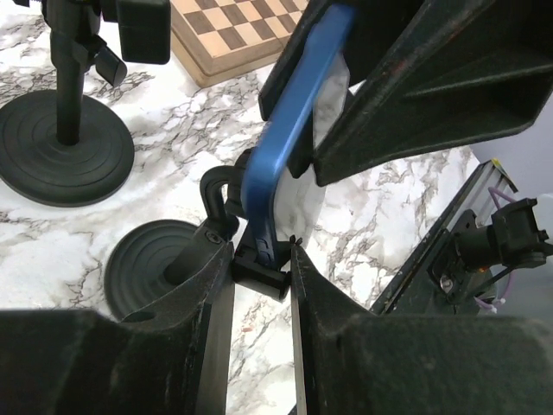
Question: I want to know how far pixel (461, 144) is from the camera.
[A] 24.0 centimetres
[B] 12.0 centimetres
[C] 8.5 centimetres
[D] 17.0 centimetres
Answer: [B] 12.0 centimetres

Question: How far does pixel (429, 125) sit from pixel (540, 379)?
[A] 10.2 centimetres
[B] 20.2 centimetres
Answer: [A] 10.2 centimetres

Question: I need the actual distance from pixel (347, 299) to pixel (498, 347), not the on-screen one.
[A] 1.2 centimetres
[B] 0.5 centimetres
[C] 5.7 centimetres
[D] 2.6 centimetres
Answer: [C] 5.7 centimetres

Question: What is the Euclidean distance between pixel (219, 284) and pixel (461, 144)?
[A] 43.7 centimetres
[B] 9.6 centimetres
[C] 93.2 centimetres
[D] 20.5 centimetres
Answer: [B] 9.6 centimetres

Question: what depth is pixel (189, 74) at
[A] 9.1 centimetres
[B] 40.8 centimetres
[C] 19.3 centimetres
Answer: [B] 40.8 centimetres

Question: Does the camera see pixel (498, 347) from a shorter distance than pixel (347, 299)?
[A] Yes
[B] No
Answer: [A] Yes

Question: Pixel (540, 379) closer than pixel (219, 284)?
[A] Yes
[B] No
Answer: [A] Yes

Question: So is pixel (429, 125) further from the camera than 20 centimetres, would you say?
[A] No
[B] Yes
Answer: [A] No

